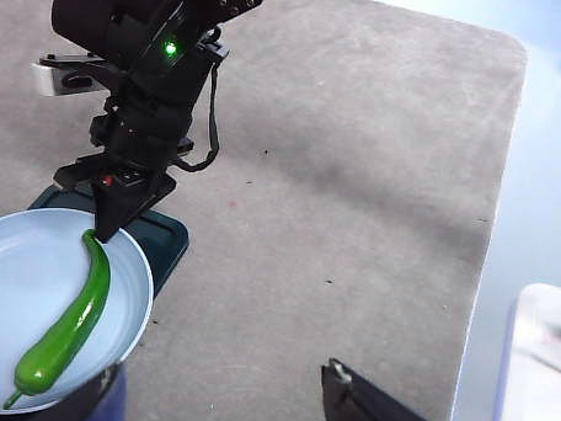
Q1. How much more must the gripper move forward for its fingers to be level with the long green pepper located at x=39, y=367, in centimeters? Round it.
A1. about 27 cm

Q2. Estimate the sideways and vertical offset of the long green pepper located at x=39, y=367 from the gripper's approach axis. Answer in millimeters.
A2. left 147 mm, down 158 mm

